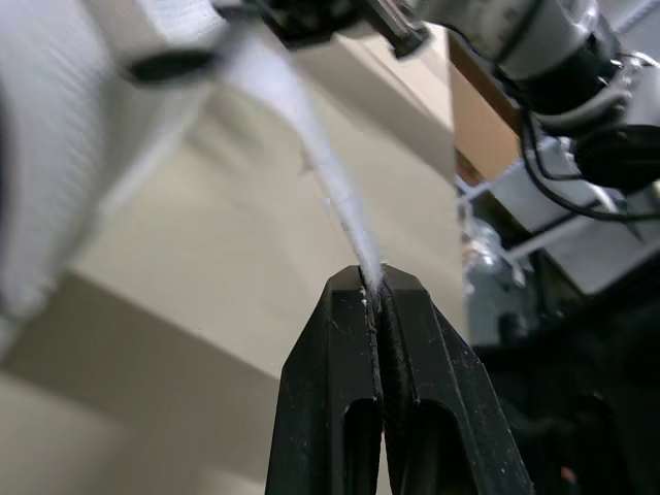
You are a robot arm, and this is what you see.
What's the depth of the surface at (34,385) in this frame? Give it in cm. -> About 7.9 cm.
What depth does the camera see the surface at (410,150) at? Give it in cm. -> About 24.7 cm.
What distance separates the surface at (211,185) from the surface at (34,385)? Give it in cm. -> About 7.5 cm.
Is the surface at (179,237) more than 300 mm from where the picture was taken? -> No.
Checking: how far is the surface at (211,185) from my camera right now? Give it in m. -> About 0.133 m.
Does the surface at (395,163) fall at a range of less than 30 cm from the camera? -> Yes.
